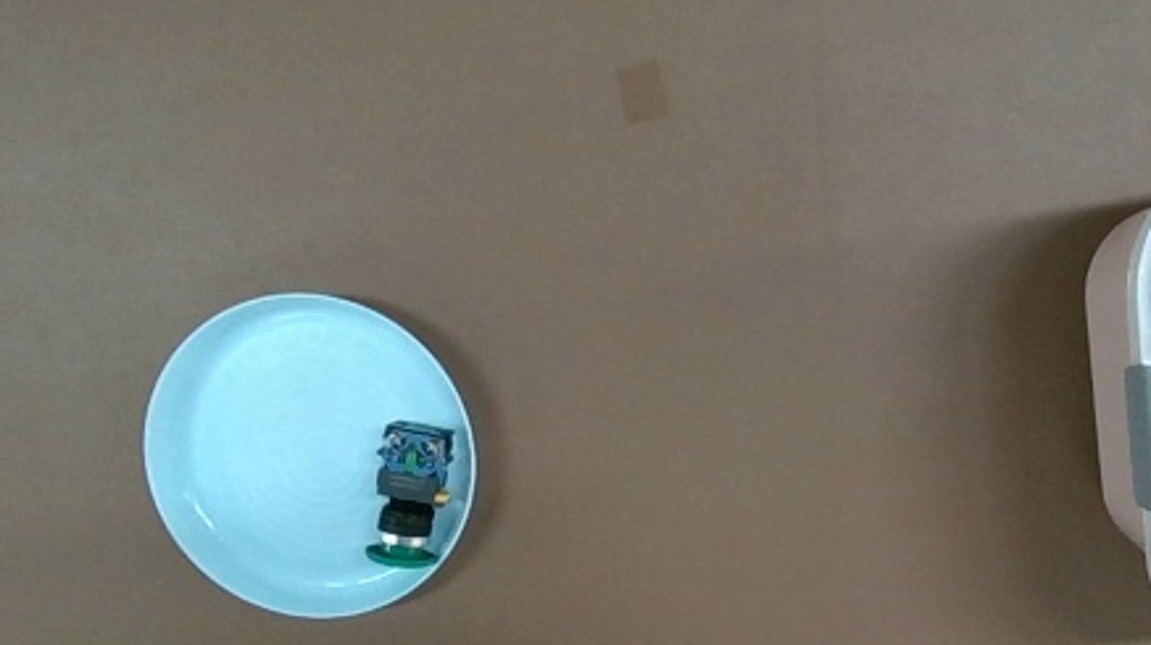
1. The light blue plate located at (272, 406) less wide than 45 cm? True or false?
True
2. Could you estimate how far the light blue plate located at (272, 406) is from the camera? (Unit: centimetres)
58.4
